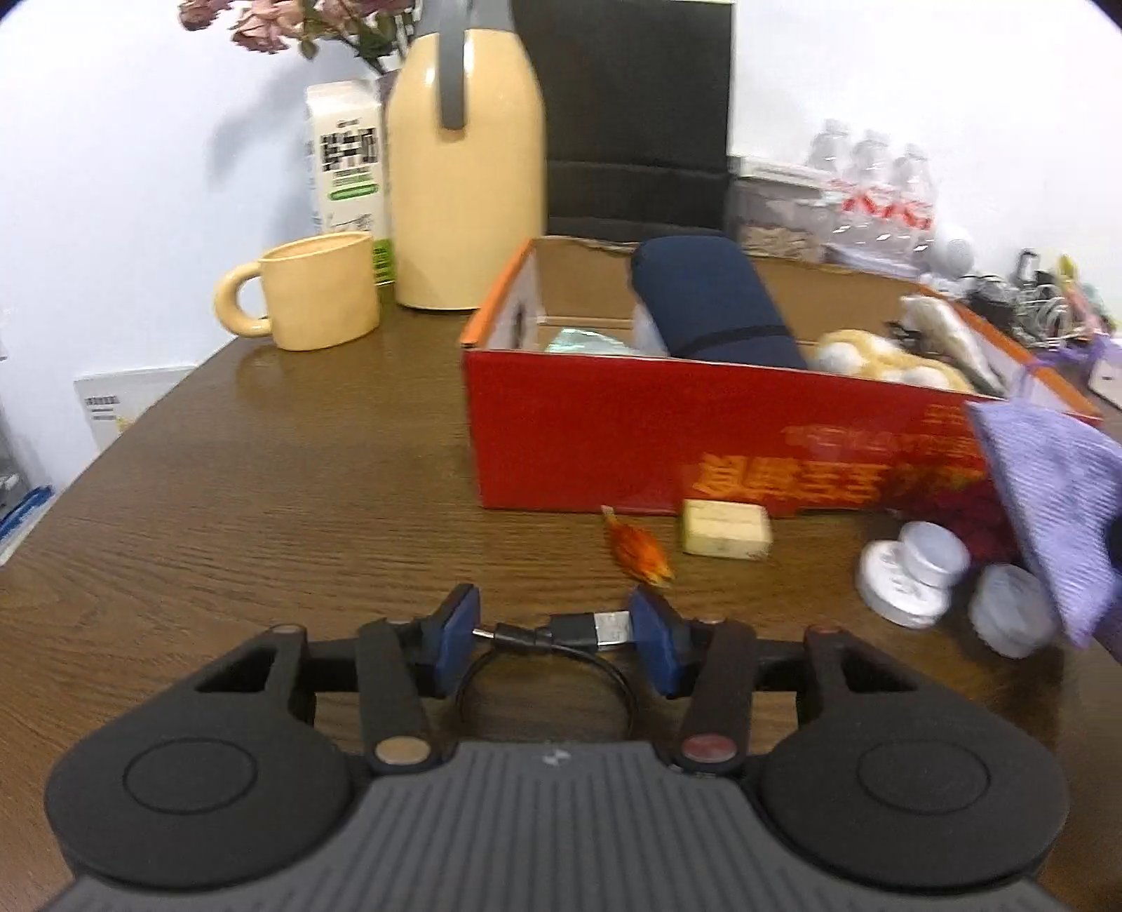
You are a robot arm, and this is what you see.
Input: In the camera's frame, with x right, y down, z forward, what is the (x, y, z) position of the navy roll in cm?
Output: (6.9, -7.6, 22.5)
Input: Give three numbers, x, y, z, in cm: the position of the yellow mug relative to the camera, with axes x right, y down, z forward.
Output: (-17.6, -12.9, 34.0)
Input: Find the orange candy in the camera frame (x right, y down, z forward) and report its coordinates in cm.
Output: (2.8, 2.9, 17.9)
